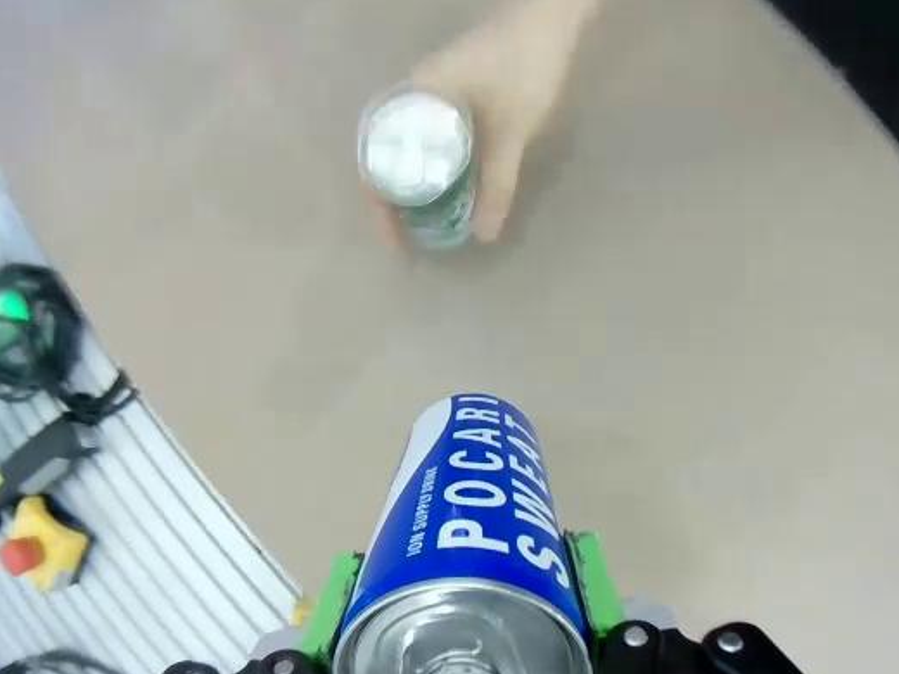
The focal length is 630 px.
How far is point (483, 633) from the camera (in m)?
0.116
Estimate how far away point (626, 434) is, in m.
0.407
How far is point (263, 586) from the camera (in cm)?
48.1
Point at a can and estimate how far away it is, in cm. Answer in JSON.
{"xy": [462, 666], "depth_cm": 11.6}
